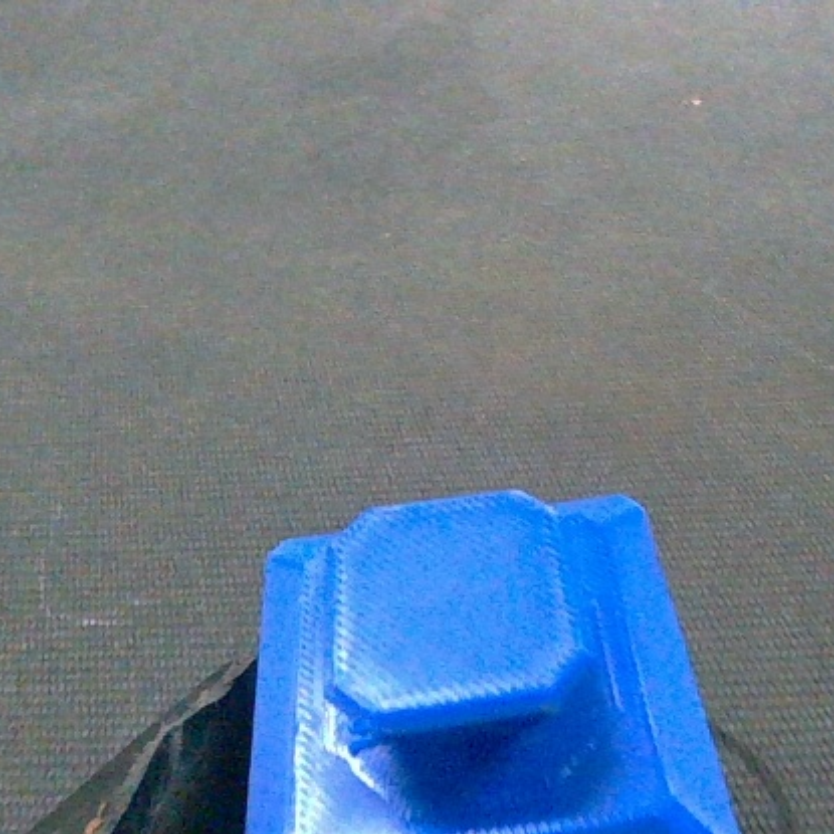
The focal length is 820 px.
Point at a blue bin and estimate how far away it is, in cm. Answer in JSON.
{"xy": [489, 782], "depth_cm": 6.7}
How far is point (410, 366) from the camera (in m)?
0.22
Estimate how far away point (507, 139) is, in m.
0.31
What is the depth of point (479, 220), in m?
0.27
